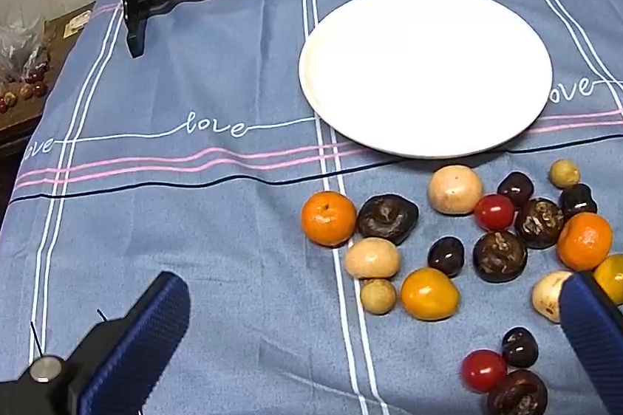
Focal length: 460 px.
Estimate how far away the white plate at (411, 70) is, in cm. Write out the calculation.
Physical span ≈ 26.0 cm
Edge pixels: (298, 72), (551, 72)
Span in pixels = 551 - 298 = 253 px
Distance = focal length * physical span / span in pixels = 460 * 26.0 / 253 = 47.3 cm
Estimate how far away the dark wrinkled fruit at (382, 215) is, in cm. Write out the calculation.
Physical span ≈ 4.6 cm
Edge pixels: (359, 210), (415, 224)
Span in pixels = sqrt((415 - 359)^2 + (224 - 210)^2) = 58 px
Distance = focal length * physical span / span in pixels = 460 * 4.6 / 58 = 36.5 cm
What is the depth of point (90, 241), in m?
0.38
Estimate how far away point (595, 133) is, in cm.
41.4
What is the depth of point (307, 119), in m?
0.46
